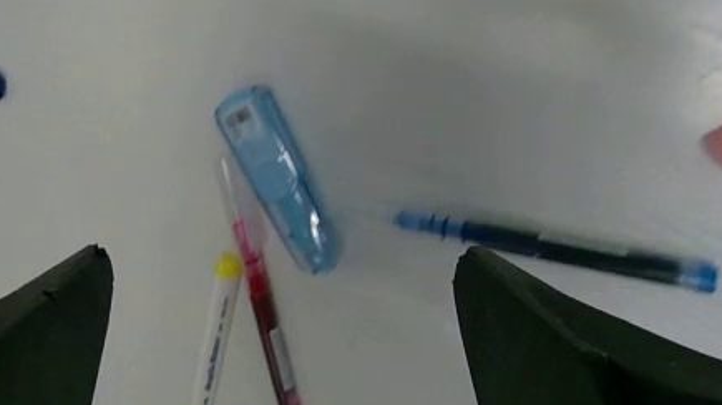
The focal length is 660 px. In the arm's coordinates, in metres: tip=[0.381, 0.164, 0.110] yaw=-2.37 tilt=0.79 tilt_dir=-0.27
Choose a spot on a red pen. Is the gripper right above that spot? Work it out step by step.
Red pen: pixel (244, 214)
Spot straight below the gripper: (427, 166)
Gap right in the picture ≈ -0.084 m
Gap up in the picture ≈ -0.030 m
Picture right, in the arm's axes = (cos(yaw), sin(yaw)) = (cos(-2.37), sin(-2.37)) = (-0.717, -0.697)
Picture up, in the arm's axes = (-sin(yaw), cos(yaw)) = (0.697, -0.717)
Move = gap right × picture right + gap up × picture up = -0.084 × (-0.717, -0.697) + (-0.030) × (0.697, -0.717) = (0.039, 0.080) m
New position = tip + move = (0.381, 0.164) + (0.039, 0.080) = (0.420, 0.244) m
Length of the move = √(0.039² + 0.080²) = 0.089 m
Lined up (within 0.02 m)? 0.089 ≥ 0.02, so no
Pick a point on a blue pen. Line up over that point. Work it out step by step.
Blue pen: pixel (694, 274)
Spot straight below the gripper: (427, 166)
Gap right in the picture ≈ 0.094 m
Gap up in the picture ≈ -0.030 m
Picture right, in the arm's axes = (cos(yaw), sin(yaw)) = (cos(-2.37), sin(-2.37)) = (-0.717, -0.697)
Picture up, in the arm's axes = (-sin(yaw), cos(yaw)) = (0.697, -0.717)
Move = gap right × picture right + gap up × picture up = 0.094 × (-0.717, -0.697) + (-0.030) × (0.697, -0.717) = (-0.088, -0.044) m
New position = tip + move = (0.381, 0.164) + (-0.088, -0.044) = (0.293, 0.120) m
Length of the move = √((-0.088)² + (-0.044)²) = 0.098 m
Lined up to begin with (within 0.02 m)? 0.098 ≥ 0.02, so no
